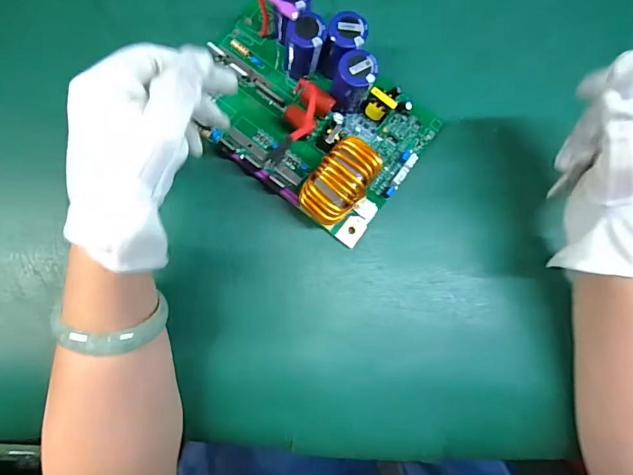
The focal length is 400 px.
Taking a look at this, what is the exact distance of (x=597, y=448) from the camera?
33.5 cm

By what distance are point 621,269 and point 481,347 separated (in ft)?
0.370

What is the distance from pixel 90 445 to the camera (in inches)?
9.62

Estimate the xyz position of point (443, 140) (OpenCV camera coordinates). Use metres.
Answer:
(0.109, -0.085, 0.361)

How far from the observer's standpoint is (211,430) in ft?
1.005

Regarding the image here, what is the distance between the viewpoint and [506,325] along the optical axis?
34.6 cm

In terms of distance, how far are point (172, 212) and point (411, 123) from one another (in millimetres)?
216

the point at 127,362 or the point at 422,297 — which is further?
the point at 422,297

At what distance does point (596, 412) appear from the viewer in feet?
1.089

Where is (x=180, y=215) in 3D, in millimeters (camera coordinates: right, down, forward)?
(-113, -19, 324)

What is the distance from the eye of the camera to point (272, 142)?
336 millimetres

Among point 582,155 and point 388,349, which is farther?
point 388,349

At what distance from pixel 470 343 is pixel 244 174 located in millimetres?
234

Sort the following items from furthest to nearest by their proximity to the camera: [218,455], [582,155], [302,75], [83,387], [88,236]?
1. [218,455]
2. [302,75]
3. [582,155]
4. [83,387]
5. [88,236]

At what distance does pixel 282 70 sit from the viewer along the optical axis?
13.50 inches

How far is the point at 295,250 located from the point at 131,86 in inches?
7.08

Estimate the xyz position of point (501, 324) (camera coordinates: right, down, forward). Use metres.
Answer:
(0.150, 0.071, 0.346)

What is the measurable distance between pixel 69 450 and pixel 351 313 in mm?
219

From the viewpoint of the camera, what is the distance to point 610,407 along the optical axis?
323mm

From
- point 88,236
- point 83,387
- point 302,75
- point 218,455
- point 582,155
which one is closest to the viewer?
point 88,236

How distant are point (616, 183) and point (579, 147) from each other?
0.042 meters

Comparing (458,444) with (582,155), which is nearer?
(582,155)

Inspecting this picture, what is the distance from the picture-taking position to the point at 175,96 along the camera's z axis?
20.2cm
